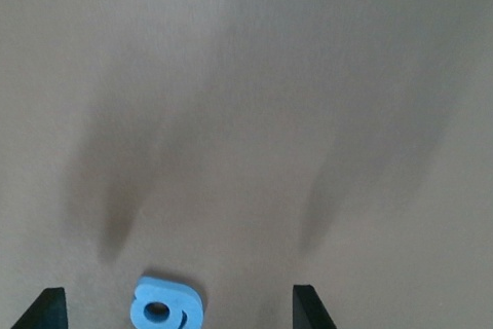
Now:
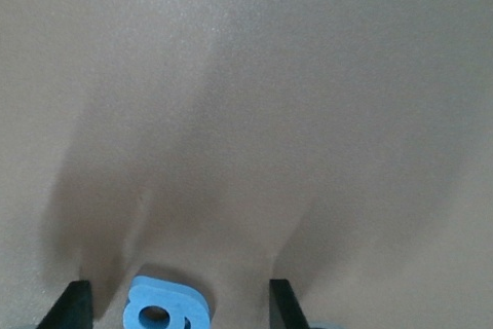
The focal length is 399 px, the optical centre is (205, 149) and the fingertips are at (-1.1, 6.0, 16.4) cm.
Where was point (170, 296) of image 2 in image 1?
[170, 293]
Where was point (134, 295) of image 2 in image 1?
[139, 293]
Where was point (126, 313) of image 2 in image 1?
[133, 308]
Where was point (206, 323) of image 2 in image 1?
[200, 315]
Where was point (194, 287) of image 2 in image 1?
[190, 285]
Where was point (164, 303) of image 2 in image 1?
[165, 299]
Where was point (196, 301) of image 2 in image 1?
[191, 297]
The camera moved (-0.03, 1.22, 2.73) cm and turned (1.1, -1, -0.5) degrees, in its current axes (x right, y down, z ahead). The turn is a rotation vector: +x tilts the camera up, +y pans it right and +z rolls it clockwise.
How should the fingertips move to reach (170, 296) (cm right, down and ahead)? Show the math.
Match in image 1: (170, 293)
Lens distortion: small
Corrected for the turn = (170, 293) rotated by (-1.1, 1, 0.5) degrees = (175, 301)
Disparity in x = 175 - 170 = 5 px, too small to triangulate
Estimated depth: about 14.8 cm
Right of the camera = (x - centre x) * depth / focal length = (170 - 205) * 14.8 / 399 = -1.3 cm
Down from the camera = (y - centre y) * depth / focal length = (296 - 149) * 14.8 / 399 = 5.5 cm
Offset = (right, down, depth) - fingertips = (-1.3, 5.5, 14.8) - (-1.1, 6.0, 16.4) = (-0.2, -0.5, -1.6) cm
Between the fingers? yes
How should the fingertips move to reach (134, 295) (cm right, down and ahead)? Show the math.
Match in image 1: (139, 293)
Lens distortion: small
Corrected for the turn = (139, 293) rotated by (-1.1, 1, 0.5) degrees = (144, 301)
Disparity in x = 144 - 134 = 10 px
Pixels from centre = 144 - 205 = -61 px
Depth = (focal length * move right - pixels from centre * move ahead) / disparity = (399 * (-0.03) - (-61) * 2.73) / 10 = (-11.97 - (-166.53)) / 10 = 154.56 / 10 = 15.5 cm
Right of the camera = (x - centre x) * depth / focal length = (134 - 205) * 15.5 / 399 = -2.8 cm
Down from the camera = (y - centre y) * depth / focal length = (295 - 149) * 15.5 / 399 = 5.7 cm
Offset = (right, down, depth) - fingertips = (-2.8, 5.7, 15.5) - (-1.1, 6.0, 16.4) = (-1.7, -0.3, -0.9) cm
Between the fingers? yes
